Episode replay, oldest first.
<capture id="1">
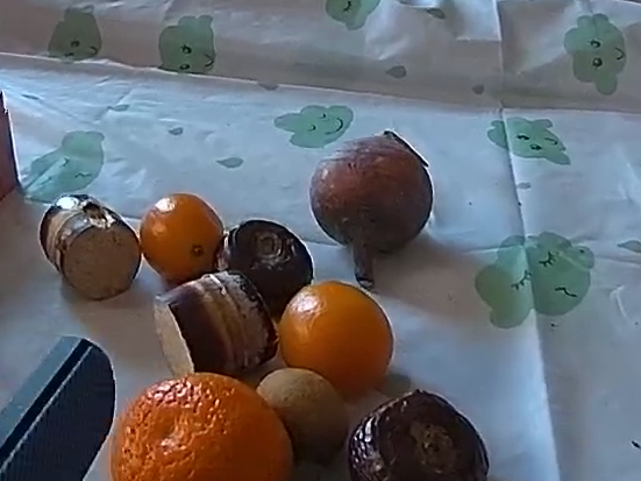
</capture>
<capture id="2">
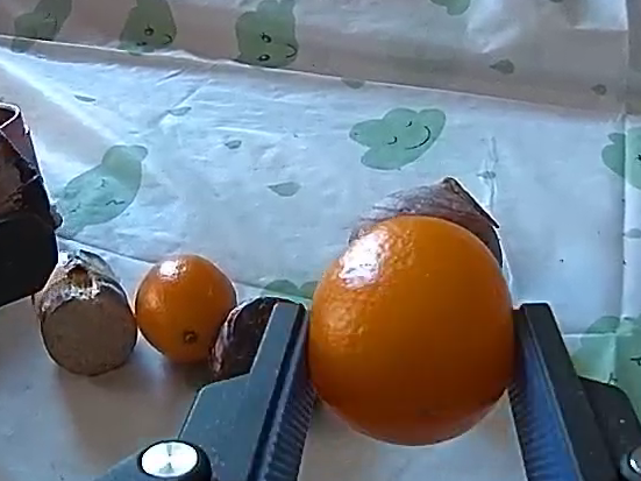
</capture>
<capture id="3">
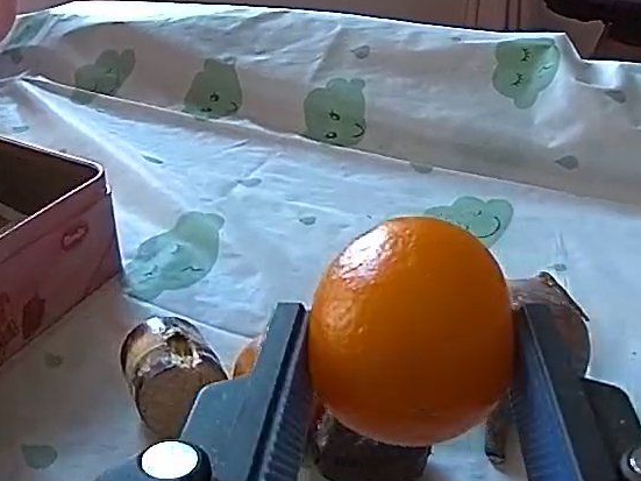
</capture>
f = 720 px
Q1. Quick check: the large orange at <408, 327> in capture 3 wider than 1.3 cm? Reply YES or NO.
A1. YES

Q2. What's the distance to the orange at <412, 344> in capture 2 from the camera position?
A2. Around 10.3 cm

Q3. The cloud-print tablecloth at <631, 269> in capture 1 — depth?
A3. Around 29.4 cm

